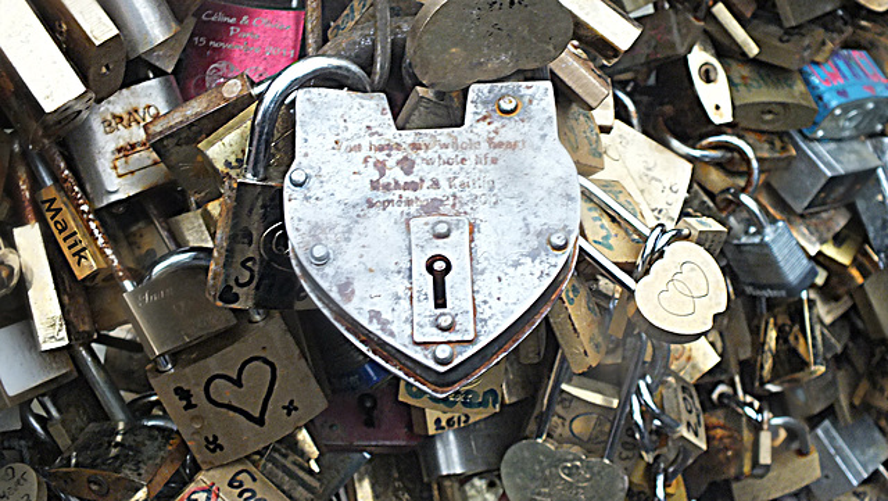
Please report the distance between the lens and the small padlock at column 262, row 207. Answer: roughly 48.9 centimeters
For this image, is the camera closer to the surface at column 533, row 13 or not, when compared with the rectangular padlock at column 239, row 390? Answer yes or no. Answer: yes
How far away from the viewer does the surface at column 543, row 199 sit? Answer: roughly 46.9 centimeters
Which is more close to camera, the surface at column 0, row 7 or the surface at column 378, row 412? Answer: the surface at column 0, row 7
